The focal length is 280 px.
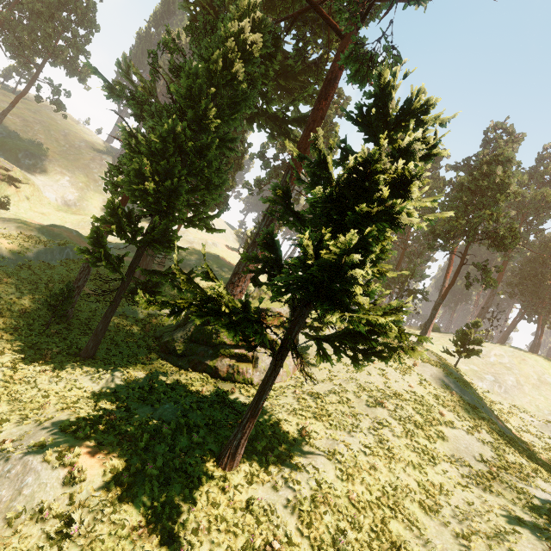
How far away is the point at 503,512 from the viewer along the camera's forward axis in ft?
37.7

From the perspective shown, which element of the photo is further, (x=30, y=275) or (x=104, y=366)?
(x=30, y=275)

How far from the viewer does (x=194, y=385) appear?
659 inches

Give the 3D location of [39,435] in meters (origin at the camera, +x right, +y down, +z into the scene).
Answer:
(-8.78, 5.93, 10.23)

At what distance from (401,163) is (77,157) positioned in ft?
256

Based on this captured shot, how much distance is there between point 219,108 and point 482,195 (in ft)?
93.2

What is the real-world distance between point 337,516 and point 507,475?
10.3m

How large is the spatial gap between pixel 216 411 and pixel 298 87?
110 feet

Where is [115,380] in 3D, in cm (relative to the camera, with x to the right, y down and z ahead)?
(-891, 583, 1537)

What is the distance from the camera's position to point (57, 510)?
7.93 m

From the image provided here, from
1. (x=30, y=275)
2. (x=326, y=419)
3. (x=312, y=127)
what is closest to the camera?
(x=326, y=419)

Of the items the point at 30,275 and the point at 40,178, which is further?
the point at 40,178

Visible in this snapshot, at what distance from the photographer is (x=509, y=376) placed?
3134 cm

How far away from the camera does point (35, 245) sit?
28031 mm

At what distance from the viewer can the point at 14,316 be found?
63.1ft

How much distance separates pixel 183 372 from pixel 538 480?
20.1 metres

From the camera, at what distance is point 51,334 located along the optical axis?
19156mm

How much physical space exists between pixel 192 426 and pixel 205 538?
4799 mm

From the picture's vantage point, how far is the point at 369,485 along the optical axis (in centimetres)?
1156

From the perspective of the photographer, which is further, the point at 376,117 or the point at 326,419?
the point at 326,419

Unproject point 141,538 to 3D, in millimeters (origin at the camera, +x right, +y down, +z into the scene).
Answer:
(-3758, 7384, 7734)

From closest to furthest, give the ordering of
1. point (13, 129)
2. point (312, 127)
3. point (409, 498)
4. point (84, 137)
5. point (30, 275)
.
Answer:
point (409, 498) < point (312, 127) < point (30, 275) < point (13, 129) < point (84, 137)

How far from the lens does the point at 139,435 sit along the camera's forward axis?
1105cm
